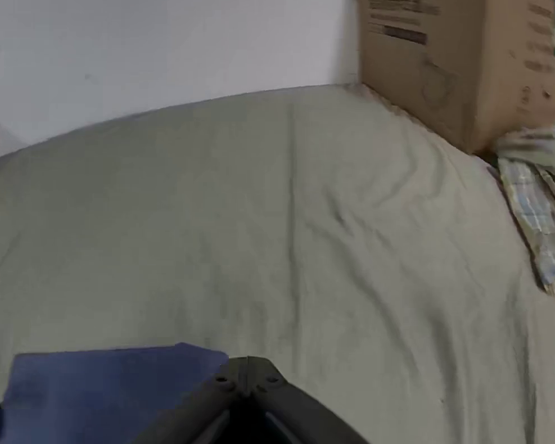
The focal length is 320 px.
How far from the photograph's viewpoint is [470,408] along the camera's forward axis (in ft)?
0.74

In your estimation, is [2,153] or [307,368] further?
[2,153]

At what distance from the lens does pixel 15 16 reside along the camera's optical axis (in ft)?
2.17

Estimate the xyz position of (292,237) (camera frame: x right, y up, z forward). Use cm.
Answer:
(2.0, -2.0, 42.3)

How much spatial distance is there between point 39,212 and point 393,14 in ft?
3.29

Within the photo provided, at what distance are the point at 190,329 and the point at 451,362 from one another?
26.8 cm

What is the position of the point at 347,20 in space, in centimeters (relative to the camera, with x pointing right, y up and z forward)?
(25.5, 69.0, 94.9)

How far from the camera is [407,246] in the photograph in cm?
39.7

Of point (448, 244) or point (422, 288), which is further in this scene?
point (448, 244)

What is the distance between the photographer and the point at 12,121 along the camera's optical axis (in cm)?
86.7

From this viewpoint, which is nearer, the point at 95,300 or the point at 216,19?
the point at 95,300

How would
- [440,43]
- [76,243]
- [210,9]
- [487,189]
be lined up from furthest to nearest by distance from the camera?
[210,9], [440,43], [487,189], [76,243]

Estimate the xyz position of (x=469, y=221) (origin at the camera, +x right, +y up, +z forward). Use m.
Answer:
(0.289, 0.002, 0.427)

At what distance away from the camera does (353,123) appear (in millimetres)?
730

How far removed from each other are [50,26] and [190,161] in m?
0.76

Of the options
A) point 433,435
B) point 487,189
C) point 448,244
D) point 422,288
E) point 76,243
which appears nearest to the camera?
point 433,435

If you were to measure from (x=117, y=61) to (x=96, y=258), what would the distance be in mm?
786

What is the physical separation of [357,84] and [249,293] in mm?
934

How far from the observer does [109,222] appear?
0.48m

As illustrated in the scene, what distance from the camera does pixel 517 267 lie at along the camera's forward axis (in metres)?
0.35

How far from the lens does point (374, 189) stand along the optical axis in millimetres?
502

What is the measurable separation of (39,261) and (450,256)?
599mm

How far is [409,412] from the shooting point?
234 mm
